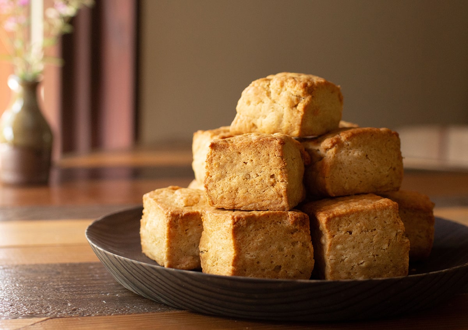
Between the square scone near (256,243) and the scone with cracked top near (289,105), how far is it?
(A) 13 cm
(B) 9 cm
Answer: (B)
Give me the range from the camera to the stack of scones.
(A) 19 cm
(B) 27 cm
(C) 40 cm
Answer: (C)
How far from the camera would you say the scone with cracked top near (289,105) is?
(A) 11 cm
(B) 43 cm
(C) 22 cm
Answer: (B)
Estimate the distance that separates the stack of scones near (292,194) and the point at (387,137).
(A) 16 cm
(B) 7 cm
(C) 73 cm
(D) 34 cm
Answer: (B)
What distance separates the square scone near (256,243) from the camera?
(A) 72 cm
(B) 38 cm
Answer: (B)
What distance is the point at (387,137) from the camera at?
(A) 43 cm
(B) 14 cm
(C) 25 cm
Answer: (A)
